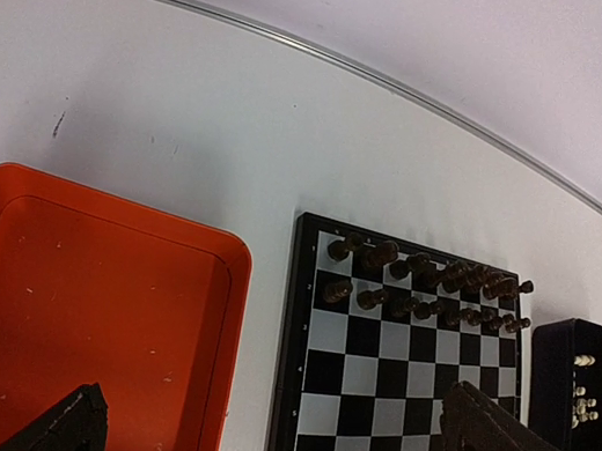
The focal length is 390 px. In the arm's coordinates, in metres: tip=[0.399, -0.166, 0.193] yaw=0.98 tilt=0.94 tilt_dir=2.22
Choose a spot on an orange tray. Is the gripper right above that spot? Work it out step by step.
Orange tray: at (66, 310)
Where the gripper would land: (168, 388)
Error right in the picture ≈ -0.075 m
Error up in the picture ≈ 0.046 m
Picture right, in the arm's axes = (cos(yaw), sin(yaw)) = (cos(0.98), sin(0.98)) = (0.557, 0.830)
Picture up, in the arm's axes = (-sin(yaw), cos(yaw)) = (-0.830, 0.557)
Move = error right * picture right + error up * picture up = -0.075 * (0.557, 0.830) + 0.046 * (-0.830, 0.557) = (-0.080, -0.037) m
Target = tip + move = (0.399, -0.166) + (-0.080, -0.037) = (0.319, -0.203) m
Length of the move = sqrt((-0.080)^2 + (-0.037)^2) = 0.088 m
Lined up (within 0.02 m)? 0.088 >= 0.02, so no
